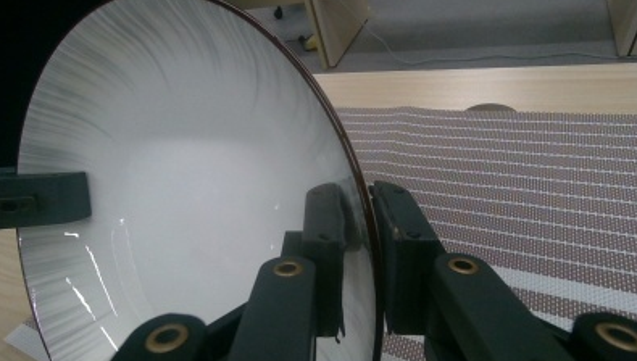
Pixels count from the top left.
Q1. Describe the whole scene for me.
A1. Dark gripper fingers with brass-coloured fittings are on either side of the brown rim of a large, glossy white dish. Beside it, a woven striped mat lies on a light wooden table. Grey floor with a cable running across it can be seen beyond the table.

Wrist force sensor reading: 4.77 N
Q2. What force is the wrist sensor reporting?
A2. 4.77 N

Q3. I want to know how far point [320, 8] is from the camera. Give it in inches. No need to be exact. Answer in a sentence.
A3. Point [320, 8] sits about 63 inches away.

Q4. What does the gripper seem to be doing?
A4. It seems to be gripping a white dish by its rim to lift, hold or place it.

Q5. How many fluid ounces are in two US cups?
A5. 16 US fluid ounces

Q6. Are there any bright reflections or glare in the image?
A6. Yes, on the glossy white dish

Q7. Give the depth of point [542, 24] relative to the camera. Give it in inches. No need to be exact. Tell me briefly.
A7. Approximately 63 inches.

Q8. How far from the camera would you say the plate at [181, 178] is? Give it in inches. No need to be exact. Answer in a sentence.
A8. The depth is 6 inches.

